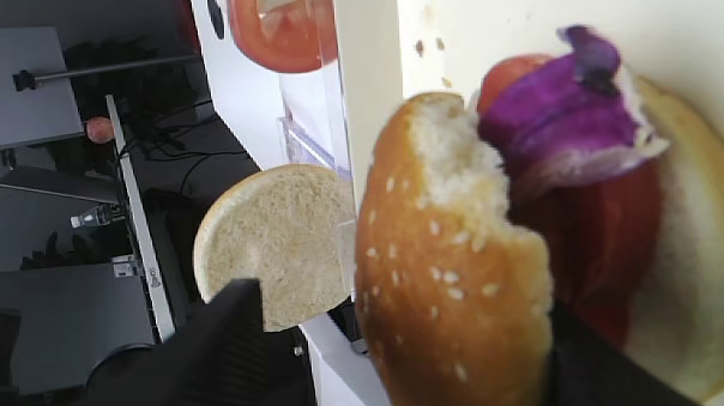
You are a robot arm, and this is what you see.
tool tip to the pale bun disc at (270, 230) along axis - 0.159m.
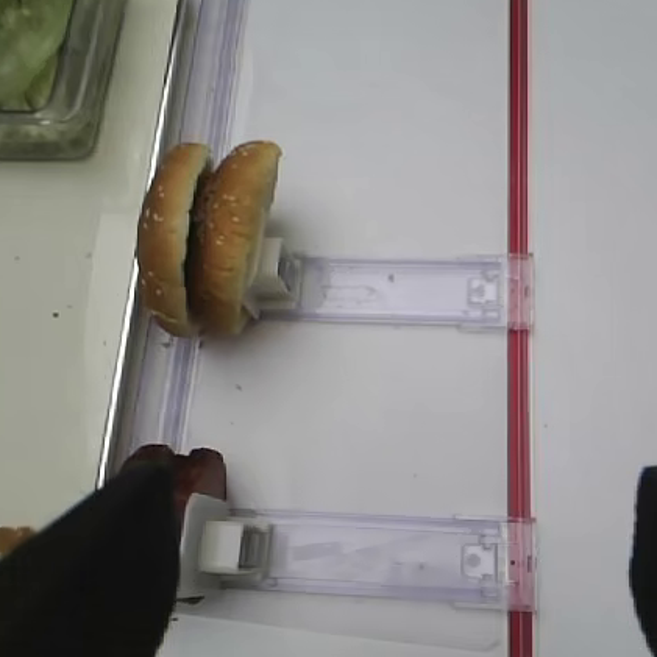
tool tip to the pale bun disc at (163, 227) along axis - 0.191m.
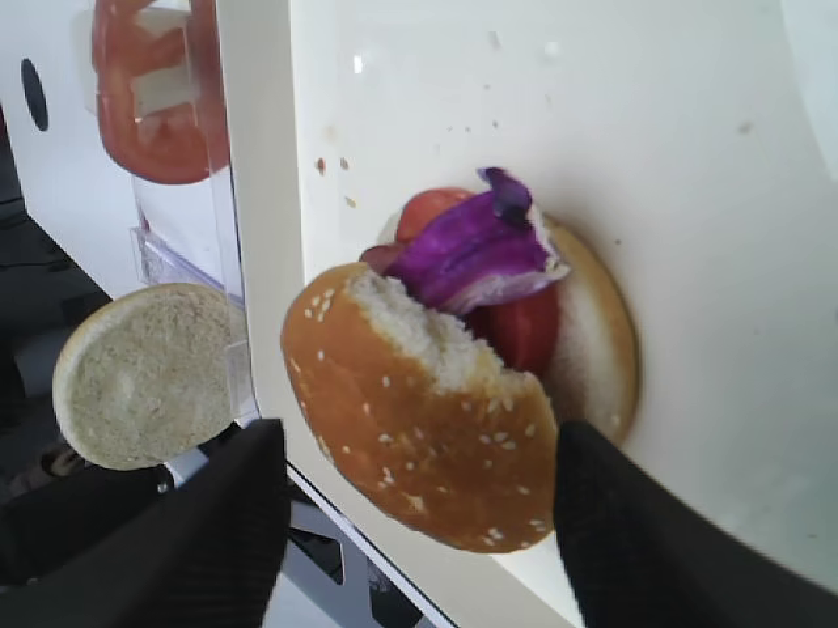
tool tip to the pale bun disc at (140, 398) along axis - 0.158m.
